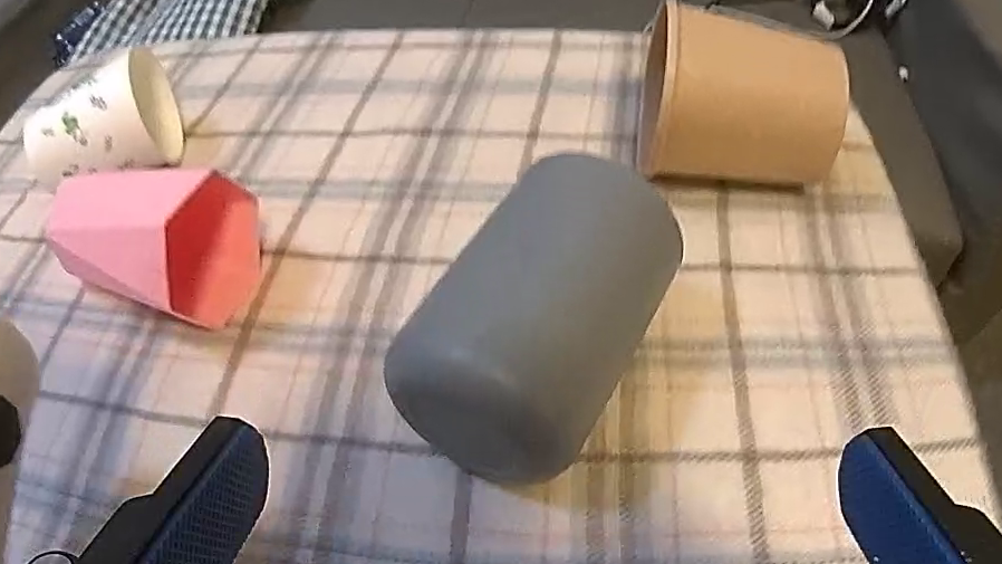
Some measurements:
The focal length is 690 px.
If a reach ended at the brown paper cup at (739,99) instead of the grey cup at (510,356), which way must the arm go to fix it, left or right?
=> Left
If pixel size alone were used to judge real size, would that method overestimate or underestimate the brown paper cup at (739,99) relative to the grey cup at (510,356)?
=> Underestimate
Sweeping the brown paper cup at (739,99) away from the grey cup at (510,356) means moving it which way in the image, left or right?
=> Right
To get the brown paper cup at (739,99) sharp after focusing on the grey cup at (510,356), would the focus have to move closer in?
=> No
